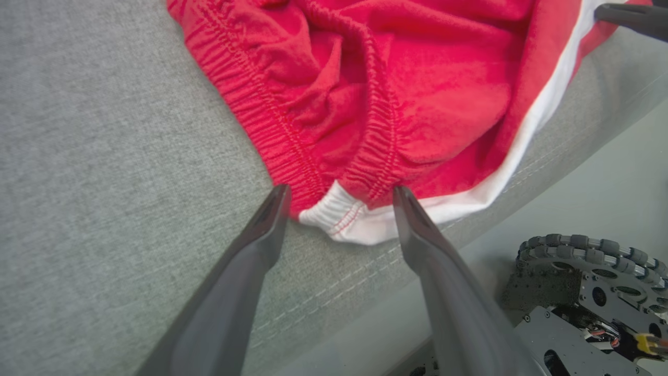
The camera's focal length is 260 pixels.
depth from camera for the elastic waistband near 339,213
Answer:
0.103 m, roughly.
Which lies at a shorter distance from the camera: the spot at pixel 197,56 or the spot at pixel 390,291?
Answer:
The spot at pixel 197,56 is closest.
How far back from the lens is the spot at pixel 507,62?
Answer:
Depth: 0.138 m.
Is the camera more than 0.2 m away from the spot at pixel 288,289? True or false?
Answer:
False
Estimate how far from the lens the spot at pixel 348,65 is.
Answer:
Maybe 0.113 m.
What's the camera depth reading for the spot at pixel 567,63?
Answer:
Around 0.118 m.
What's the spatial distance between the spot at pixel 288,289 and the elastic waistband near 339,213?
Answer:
Looks like 0.040 m.
